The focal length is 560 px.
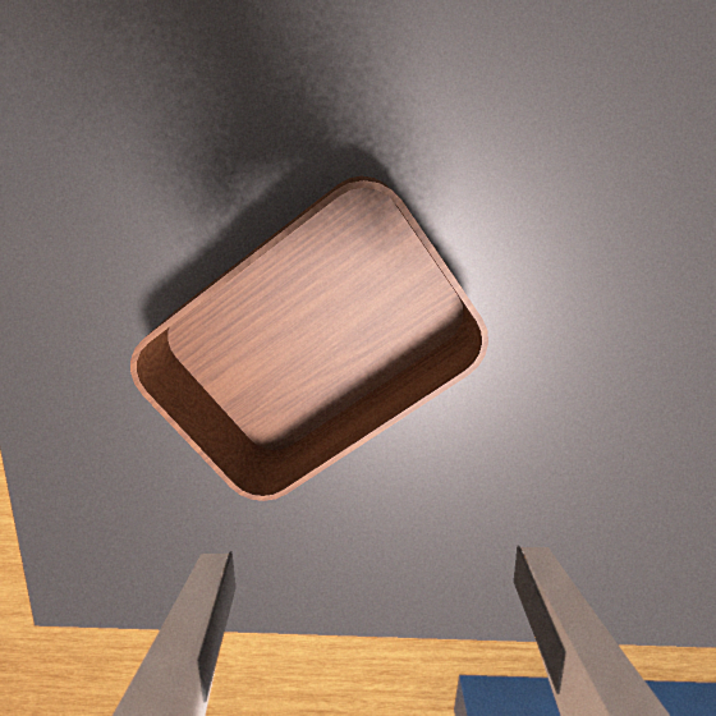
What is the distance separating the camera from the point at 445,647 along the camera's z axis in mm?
1401

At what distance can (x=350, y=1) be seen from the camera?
28.1 cm

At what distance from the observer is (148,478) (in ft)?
1.234

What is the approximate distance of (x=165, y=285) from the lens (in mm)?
331

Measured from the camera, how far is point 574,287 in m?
0.333

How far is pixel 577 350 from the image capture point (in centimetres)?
34.7

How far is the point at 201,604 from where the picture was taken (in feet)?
0.400

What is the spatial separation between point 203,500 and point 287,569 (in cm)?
8.0

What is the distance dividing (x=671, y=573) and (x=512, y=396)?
0.192m

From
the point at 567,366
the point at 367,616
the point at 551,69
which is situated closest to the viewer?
the point at 551,69

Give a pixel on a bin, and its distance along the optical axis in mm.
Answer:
(312, 343), 341 mm

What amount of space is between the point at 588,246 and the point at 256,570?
31.1 cm

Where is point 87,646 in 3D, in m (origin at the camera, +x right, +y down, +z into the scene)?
(-0.672, 0.717, 1.390)

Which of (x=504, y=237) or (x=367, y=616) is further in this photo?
(x=367, y=616)

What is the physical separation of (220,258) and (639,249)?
0.244 metres

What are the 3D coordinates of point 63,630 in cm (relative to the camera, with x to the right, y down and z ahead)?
(-72.3, 67.0, 137.3)

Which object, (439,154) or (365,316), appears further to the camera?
(365,316)

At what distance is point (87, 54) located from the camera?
289mm
